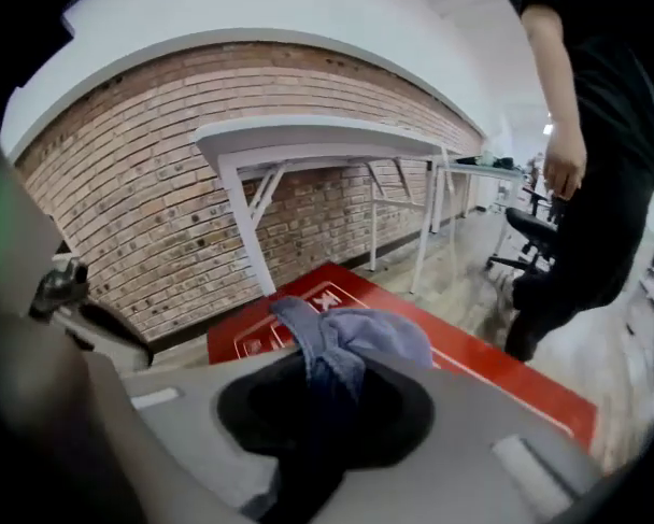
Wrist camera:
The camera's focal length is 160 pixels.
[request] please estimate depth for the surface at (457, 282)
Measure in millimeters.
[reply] 907 millimeters
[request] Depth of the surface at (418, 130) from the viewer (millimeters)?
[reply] 1065 millimeters
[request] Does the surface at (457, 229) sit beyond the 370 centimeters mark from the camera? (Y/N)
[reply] N
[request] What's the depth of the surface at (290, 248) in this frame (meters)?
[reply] 0.921 meters
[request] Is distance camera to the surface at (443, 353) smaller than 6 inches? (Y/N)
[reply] Y
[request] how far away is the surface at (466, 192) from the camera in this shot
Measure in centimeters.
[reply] 192.0 centimeters
